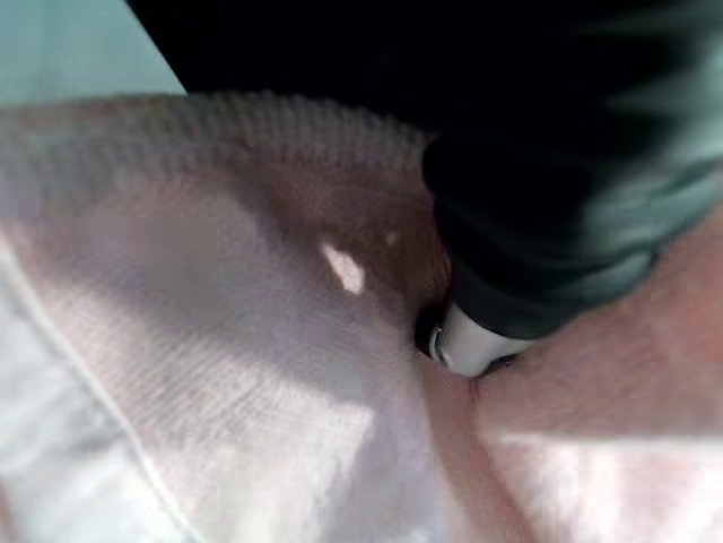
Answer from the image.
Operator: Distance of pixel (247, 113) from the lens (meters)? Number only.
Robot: 0.110
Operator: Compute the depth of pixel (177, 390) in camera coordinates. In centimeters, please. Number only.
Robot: 12.2
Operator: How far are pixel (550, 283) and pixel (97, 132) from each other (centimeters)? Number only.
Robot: 13.0
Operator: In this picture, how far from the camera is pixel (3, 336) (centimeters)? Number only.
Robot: 8.8
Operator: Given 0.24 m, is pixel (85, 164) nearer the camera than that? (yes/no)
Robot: Yes.
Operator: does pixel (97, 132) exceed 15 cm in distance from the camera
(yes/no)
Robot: No.
